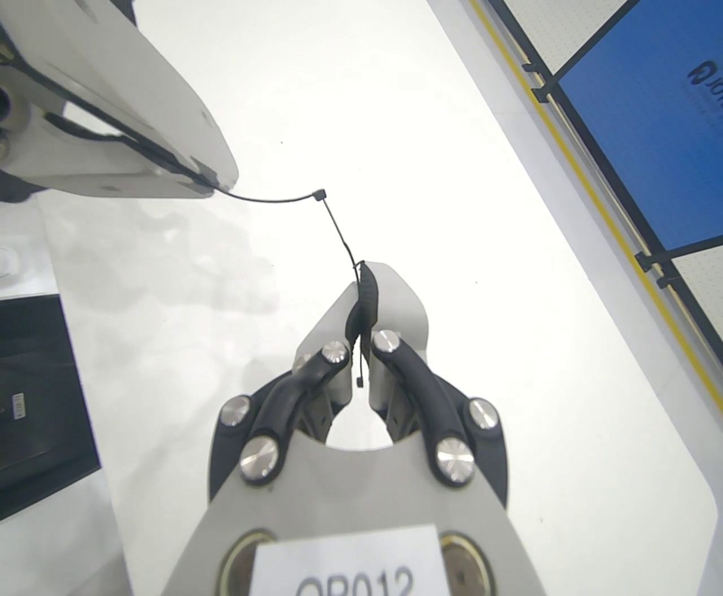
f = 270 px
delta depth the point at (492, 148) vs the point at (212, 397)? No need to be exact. 232 mm.
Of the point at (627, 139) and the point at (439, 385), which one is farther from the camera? The point at (627, 139).
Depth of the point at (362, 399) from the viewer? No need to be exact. 223 mm.
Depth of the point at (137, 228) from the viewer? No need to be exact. 205 mm.
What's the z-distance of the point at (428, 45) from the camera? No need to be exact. 446 mm.
